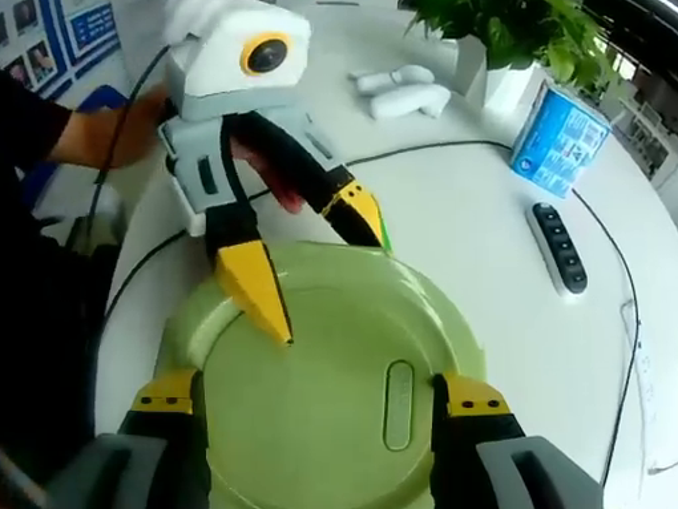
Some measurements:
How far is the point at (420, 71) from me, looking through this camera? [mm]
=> The depth is 357 millimeters.
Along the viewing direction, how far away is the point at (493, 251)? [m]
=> Around 0.250 meters.
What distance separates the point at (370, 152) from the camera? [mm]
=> The point at (370, 152) sits about 314 millimeters away.
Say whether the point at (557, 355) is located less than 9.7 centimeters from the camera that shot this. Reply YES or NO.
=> NO
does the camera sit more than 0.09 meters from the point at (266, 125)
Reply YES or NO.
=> YES
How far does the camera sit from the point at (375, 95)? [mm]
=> Its depth is about 376 millimeters.
